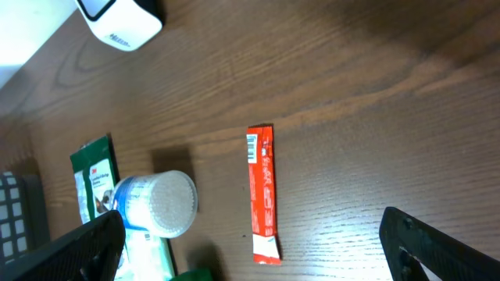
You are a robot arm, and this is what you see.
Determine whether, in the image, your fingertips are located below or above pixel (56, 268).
above
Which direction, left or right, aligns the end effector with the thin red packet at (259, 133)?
right
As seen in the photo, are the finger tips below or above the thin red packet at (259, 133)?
below
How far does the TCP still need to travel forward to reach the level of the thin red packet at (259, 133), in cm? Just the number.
19.3
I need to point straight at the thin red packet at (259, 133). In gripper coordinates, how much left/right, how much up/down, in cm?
right by 1.2, down by 4.3
